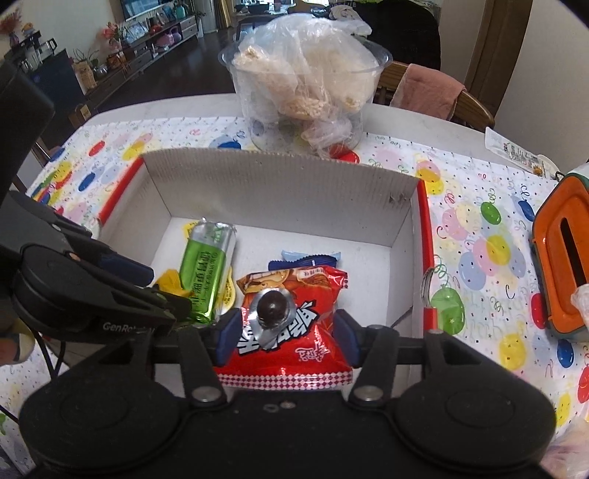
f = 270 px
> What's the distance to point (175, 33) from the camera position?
2.64 m
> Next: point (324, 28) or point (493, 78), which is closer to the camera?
point (324, 28)
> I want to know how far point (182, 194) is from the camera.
0.30 m
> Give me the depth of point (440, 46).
1.26 m
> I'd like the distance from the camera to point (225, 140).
0.42 m
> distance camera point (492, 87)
1.37 m
